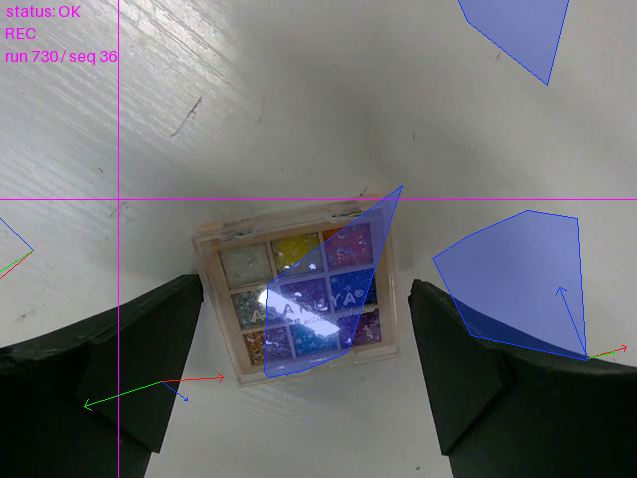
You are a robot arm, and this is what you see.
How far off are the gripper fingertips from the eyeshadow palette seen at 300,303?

13 millimeters.

